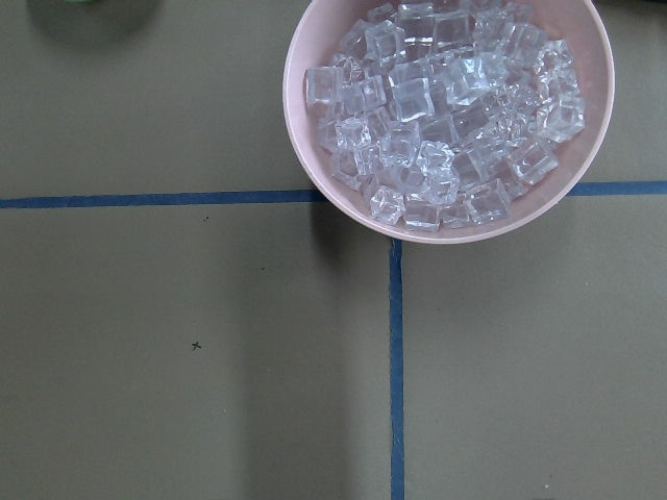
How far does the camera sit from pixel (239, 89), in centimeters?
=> 41.8 cm
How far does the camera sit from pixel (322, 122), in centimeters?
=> 34.6 cm
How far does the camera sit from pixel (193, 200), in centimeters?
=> 41.6 cm
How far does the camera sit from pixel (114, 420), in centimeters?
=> 41.1 cm
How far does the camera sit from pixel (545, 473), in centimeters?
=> 36.9 cm
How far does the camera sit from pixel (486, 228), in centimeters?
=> 30.9 cm
